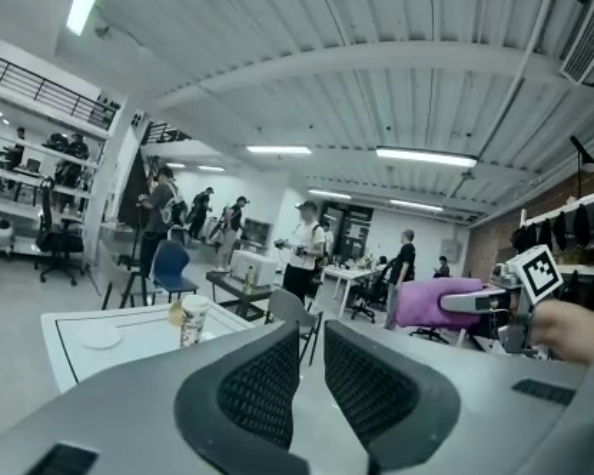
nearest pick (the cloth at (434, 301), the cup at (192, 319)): cloth
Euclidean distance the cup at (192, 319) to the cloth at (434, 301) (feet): 2.4
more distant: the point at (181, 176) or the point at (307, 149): point at (181, 176)
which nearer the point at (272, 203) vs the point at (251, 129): point at (251, 129)
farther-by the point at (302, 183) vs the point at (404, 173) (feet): 4.9
